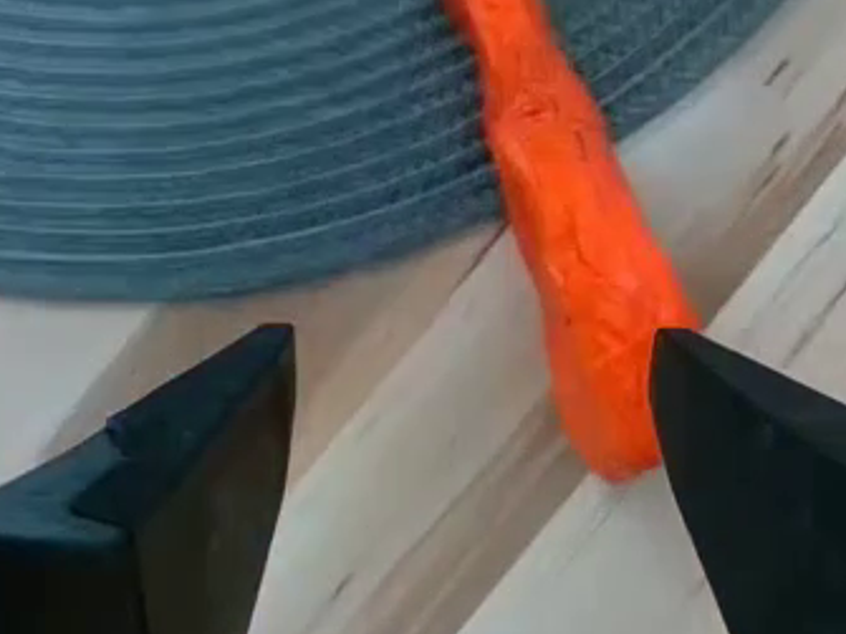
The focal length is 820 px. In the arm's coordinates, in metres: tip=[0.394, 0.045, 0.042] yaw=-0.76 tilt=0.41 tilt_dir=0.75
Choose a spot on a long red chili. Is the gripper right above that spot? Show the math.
Long red chili: pixel (592, 251)
Where the gripper would land: (459, 336)
Gap right in the picture ≈ 0.022 m
Gap up in the picture ≈ 0.016 m
Picture right, in the arm's axes = (cos(yaw), sin(yaw)) = (cos(-0.76), sin(-0.76)) = (0.725, -0.689)
Picture up, in the arm's axes = (-sin(yaw), cos(yaw)) = (0.689, 0.725)
Move = gap right × picture right + gap up × picture up = 0.022 × (0.725, -0.689) + 0.016 × (0.689, 0.725) = (0.027, -0.004) m
Target = tip + move = (0.394, 0.045) + (0.027, -0.004) = (0.421, 0.041) m
Distance to move = √(0.027² + (-0.004)²) = 0.027 m
Lined up (within 0.02 m)? 0.027 ≥ 0.02, so no
